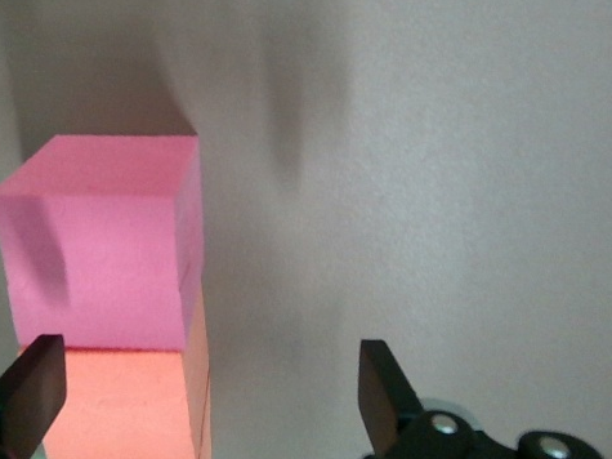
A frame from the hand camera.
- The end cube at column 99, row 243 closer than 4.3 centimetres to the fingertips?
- No.
